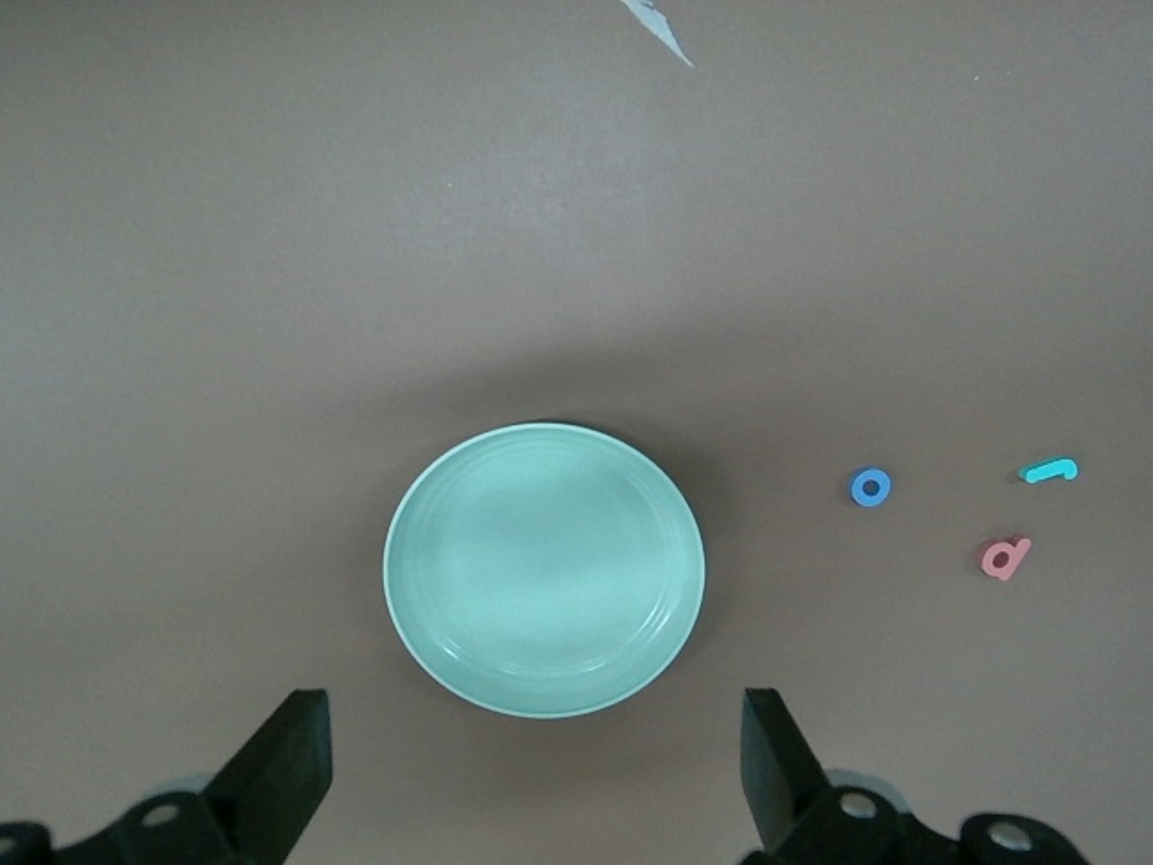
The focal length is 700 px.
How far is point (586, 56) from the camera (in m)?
0.385
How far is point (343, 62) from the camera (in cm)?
38.2
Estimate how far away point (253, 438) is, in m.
0.432
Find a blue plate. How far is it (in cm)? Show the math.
Pixel: (546, 554)
Endpoints: (384, 570), (703, 570)
Size in pixels = 703 - 384 = 319 px
True size: about 19.7 cm
Depth = focal length * true size / size in pixels = 700 * 19.7 / 319 = 43.2 cm
